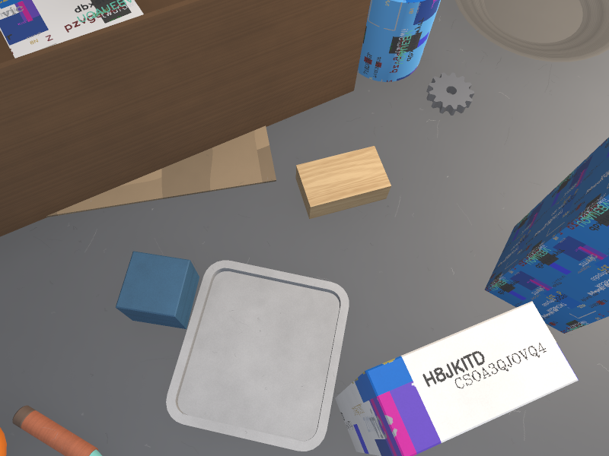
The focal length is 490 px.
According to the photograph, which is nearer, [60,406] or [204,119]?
[60,406]

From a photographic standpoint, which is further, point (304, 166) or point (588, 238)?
point (304, 166)

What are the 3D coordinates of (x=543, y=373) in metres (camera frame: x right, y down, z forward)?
(0.114, 0.070, 0.236)

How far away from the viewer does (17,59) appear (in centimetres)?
30.2

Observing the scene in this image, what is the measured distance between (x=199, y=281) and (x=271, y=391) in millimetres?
111

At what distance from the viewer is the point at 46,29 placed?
50.2cm

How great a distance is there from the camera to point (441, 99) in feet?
1.63

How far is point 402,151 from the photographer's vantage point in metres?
0.48

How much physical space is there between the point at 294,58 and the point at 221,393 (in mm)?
284

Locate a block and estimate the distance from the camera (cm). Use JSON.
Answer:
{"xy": [158, 289], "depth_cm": 37.5}

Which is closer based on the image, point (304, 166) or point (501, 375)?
point (501, 375)

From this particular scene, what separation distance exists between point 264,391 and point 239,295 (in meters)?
0.08

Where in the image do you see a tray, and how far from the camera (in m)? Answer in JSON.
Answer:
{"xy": [260, 356], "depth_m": 0.399}

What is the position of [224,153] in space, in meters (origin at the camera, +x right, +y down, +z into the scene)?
(-0.077, -0.071, 0.474)

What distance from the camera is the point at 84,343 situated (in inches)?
15.82

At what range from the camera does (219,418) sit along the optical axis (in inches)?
14.95

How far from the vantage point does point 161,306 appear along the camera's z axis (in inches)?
14.55

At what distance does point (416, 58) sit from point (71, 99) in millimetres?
322

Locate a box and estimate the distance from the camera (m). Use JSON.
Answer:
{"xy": [454, 384], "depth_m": 0.232}

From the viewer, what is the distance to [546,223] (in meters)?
0.35
